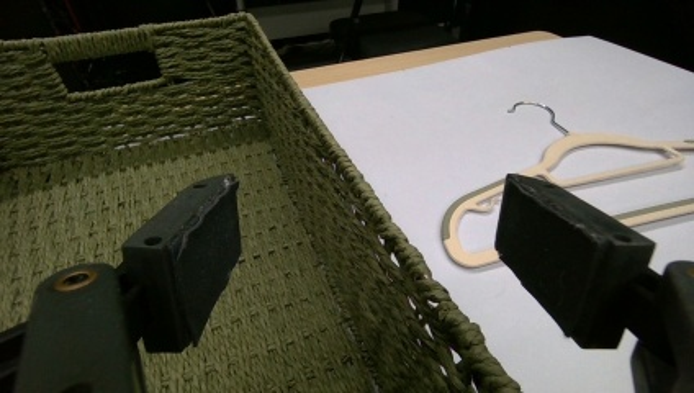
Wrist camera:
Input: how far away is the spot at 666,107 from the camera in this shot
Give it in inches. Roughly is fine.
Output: 18 inches
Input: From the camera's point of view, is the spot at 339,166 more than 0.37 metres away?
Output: no
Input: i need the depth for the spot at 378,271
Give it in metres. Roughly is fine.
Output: 0.15 metres
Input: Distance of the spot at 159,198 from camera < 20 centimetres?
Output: no
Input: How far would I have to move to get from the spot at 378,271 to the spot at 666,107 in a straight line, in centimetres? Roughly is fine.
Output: 53 centimetres
